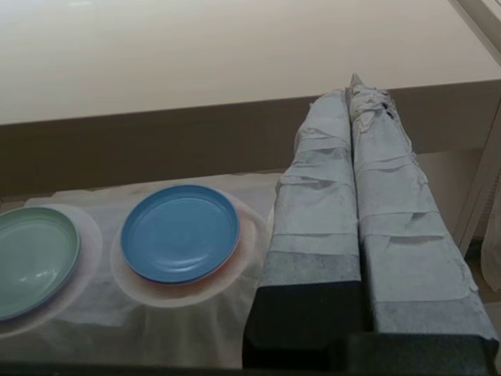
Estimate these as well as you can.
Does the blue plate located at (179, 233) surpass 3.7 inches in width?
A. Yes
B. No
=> A
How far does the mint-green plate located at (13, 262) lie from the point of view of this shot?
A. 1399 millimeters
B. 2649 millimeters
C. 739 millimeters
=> C
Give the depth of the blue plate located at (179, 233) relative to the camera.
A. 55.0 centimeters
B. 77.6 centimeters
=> B
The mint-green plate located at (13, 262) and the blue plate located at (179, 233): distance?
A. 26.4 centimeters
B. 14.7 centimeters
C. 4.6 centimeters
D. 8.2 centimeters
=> A
